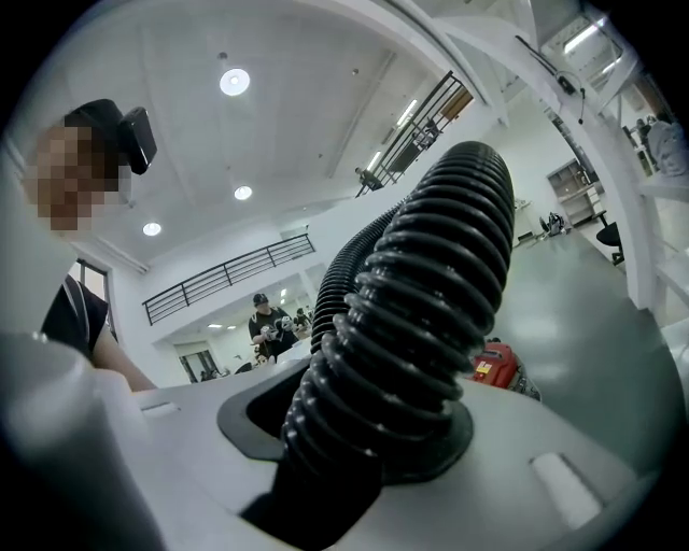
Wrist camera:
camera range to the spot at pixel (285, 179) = 18 ft.
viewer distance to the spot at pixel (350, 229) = 12 ft.
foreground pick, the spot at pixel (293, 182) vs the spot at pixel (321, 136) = The spot at pixel (321, 136).
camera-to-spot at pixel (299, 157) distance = 17 ft.
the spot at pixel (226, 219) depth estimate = 17 ft.
